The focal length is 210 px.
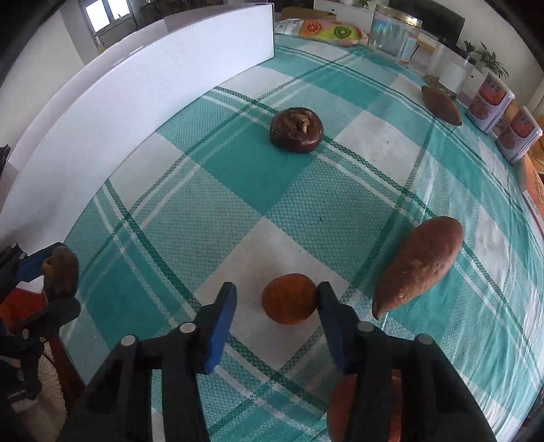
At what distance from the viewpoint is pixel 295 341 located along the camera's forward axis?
0.390 ft

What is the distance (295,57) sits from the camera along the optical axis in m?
0.241

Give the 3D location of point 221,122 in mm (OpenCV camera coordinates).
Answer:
(-54, -112, 185)

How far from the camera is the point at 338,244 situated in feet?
0.462

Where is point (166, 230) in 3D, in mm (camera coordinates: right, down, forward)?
(-85, -3, 148)

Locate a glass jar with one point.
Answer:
(394, 32)

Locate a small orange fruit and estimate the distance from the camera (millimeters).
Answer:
(288, 298), 104 millimeters

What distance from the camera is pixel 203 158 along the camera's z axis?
0.169 metres

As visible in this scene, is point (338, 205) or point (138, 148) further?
point (138, 148)

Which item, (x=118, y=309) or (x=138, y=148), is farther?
(x=138, y=148)

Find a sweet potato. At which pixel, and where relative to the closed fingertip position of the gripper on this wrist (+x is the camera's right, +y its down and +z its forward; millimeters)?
[418,265], offset (85, -17, -25)

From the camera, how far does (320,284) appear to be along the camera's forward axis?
10.9cm

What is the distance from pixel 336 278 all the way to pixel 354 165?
3.82 inches

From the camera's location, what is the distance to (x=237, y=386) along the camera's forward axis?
0.356ft

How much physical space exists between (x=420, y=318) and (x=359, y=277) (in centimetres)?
6.3

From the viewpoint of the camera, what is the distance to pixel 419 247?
110 millimetres

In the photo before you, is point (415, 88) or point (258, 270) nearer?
point (258, 270)

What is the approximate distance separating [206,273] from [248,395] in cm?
8.9

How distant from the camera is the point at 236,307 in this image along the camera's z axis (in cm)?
12.8

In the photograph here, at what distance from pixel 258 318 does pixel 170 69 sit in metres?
0.244
